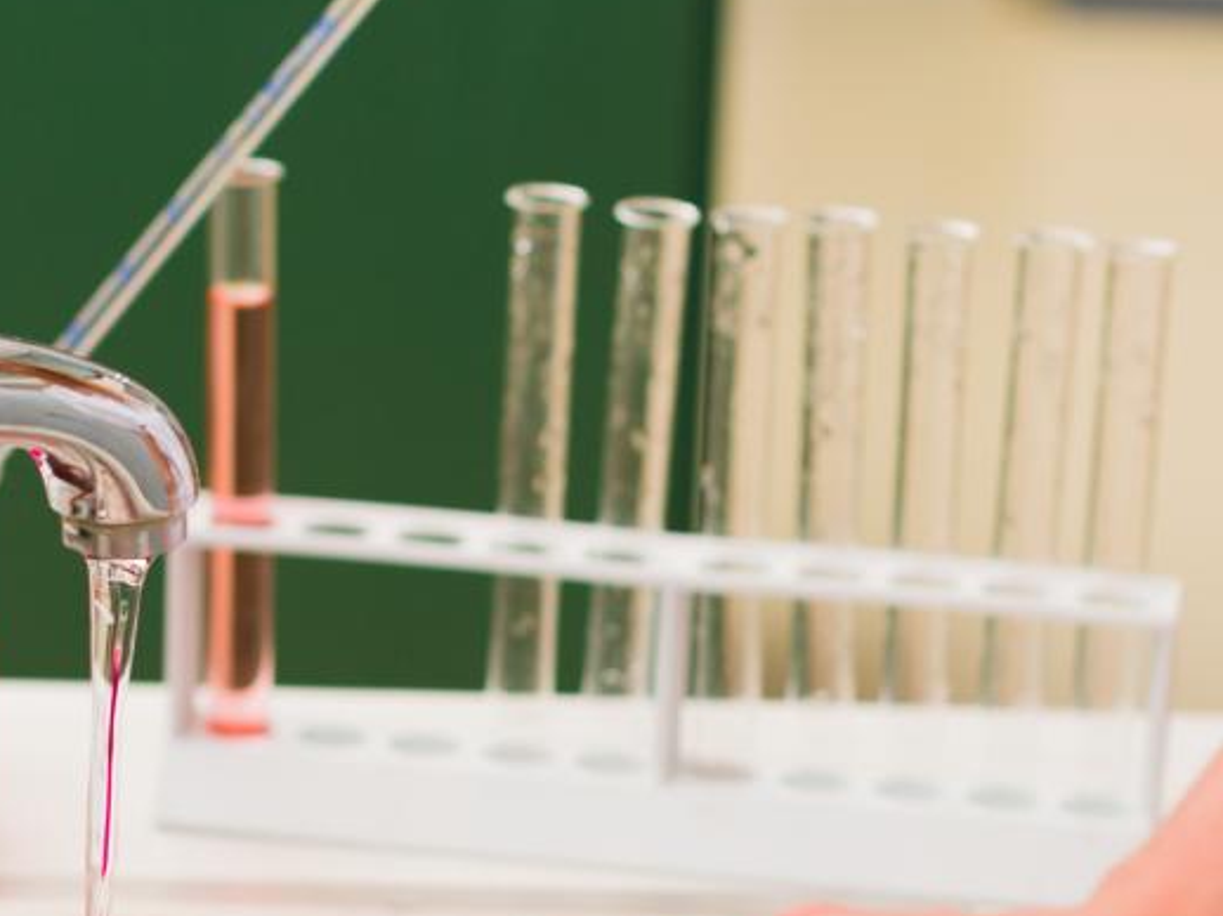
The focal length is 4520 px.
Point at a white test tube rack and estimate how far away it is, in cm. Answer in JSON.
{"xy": [657, 735], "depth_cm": 119.5}
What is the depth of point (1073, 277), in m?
1.171
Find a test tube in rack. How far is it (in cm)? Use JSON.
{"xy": [239, 447], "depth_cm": 119.5}
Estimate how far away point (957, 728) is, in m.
1.249
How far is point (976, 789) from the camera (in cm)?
120.7
